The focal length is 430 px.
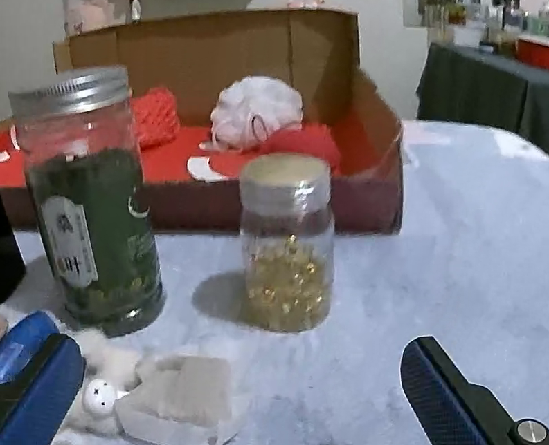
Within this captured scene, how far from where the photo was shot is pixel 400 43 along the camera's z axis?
1.336 metres

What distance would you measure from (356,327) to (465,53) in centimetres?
111.9

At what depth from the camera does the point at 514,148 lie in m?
0.436

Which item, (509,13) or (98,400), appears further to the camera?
(509,13)

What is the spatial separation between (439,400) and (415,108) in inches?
59.17

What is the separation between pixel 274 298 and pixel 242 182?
56 mm

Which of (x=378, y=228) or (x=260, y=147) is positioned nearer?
(x=378, y=228)

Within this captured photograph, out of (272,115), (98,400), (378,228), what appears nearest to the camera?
(98,400)

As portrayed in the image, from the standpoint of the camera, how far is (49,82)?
156mm

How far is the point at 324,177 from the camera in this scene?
17.9cm

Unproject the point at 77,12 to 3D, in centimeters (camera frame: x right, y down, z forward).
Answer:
(-68.1, -74.9, 125.8)

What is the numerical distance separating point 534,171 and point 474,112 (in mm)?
711

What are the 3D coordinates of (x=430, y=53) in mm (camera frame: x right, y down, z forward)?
(543, -575, 1318)

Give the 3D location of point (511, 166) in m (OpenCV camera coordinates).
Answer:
(0.242, -0.057, 0.386)

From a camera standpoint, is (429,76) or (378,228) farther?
(429,76)

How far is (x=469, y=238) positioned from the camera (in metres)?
0.270

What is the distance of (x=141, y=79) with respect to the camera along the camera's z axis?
488 millimetres

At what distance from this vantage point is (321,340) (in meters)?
0.196

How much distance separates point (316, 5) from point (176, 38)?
3.132 ft

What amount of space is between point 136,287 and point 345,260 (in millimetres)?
123

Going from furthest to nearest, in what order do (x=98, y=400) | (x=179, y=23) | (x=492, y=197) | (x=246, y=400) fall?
1. (x=179, y=23)
2. (x=492, y=197)
3. (x=246, y=400)
4. (x=98, y=400)

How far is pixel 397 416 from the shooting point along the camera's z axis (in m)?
0.154

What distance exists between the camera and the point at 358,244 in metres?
0.269
